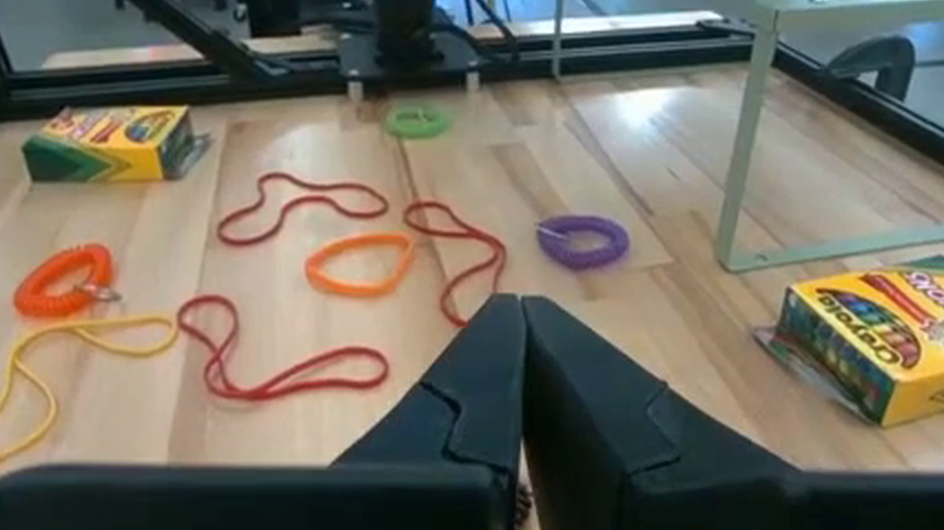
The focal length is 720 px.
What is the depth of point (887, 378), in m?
0.307
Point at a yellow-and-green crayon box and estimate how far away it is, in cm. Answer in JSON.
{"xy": [120, 143], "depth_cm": 50.7}
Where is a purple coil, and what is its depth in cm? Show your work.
Location: (572, 225)
Edges: (539, 242), (628, 242)
Apparent size = 628 - 539 = 89 px
Physical size ~ 5.4 cm
Distance = focal length * physical size / apparent size = 720 * 5.4 / 89 = 43.7 cm
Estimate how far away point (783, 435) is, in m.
0.311
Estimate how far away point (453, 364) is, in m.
0.079
